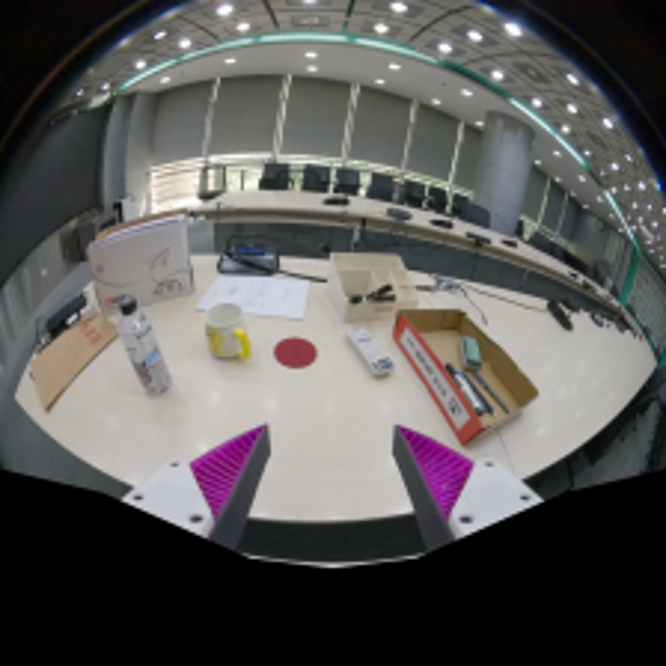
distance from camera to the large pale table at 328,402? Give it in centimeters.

It's roughly 45.2 cm from the lens.

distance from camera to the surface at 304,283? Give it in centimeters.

It's roughly 78.3 cm from the lens.

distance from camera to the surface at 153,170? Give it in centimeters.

It's roughly 340.6 cm from the lens.

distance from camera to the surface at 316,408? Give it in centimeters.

It's roughly 43.8 cm from the lens.

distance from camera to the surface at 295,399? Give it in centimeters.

It's roughly 44.8 cm from the lens.

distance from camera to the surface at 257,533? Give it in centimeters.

It's roughly 87.6 cm from the lens.

